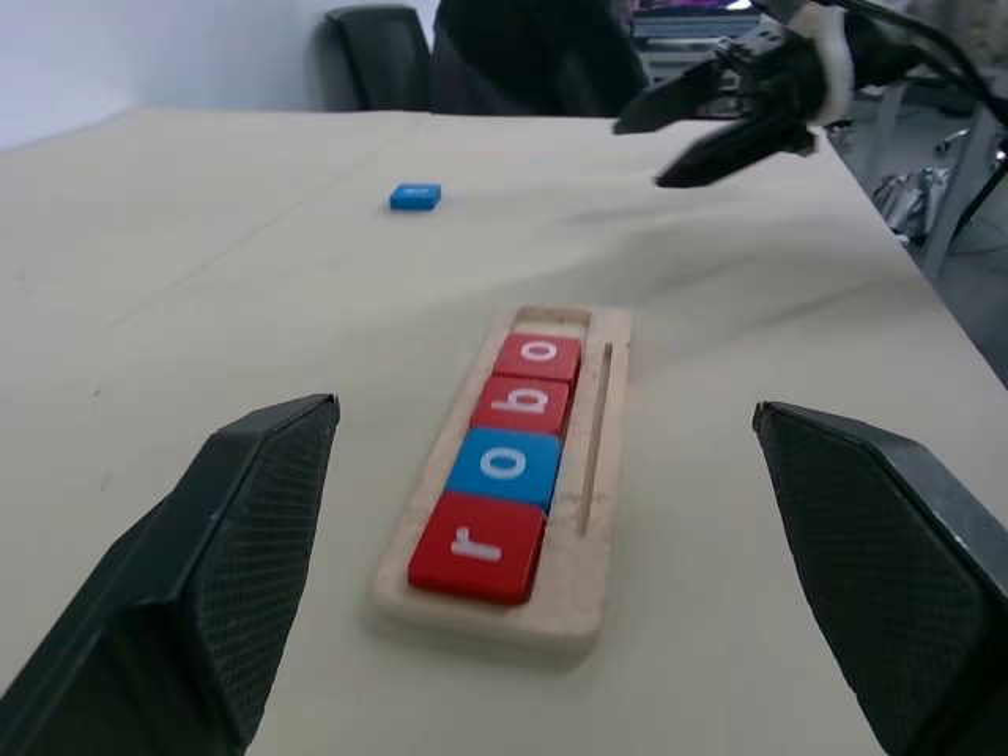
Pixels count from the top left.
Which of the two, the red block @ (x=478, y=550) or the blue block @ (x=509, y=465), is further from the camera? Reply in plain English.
Probably the blue block.
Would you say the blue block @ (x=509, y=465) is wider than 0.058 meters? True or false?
false
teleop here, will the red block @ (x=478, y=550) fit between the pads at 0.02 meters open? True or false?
false
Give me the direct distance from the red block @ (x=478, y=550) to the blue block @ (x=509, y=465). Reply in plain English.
Just about 0.03 meters.
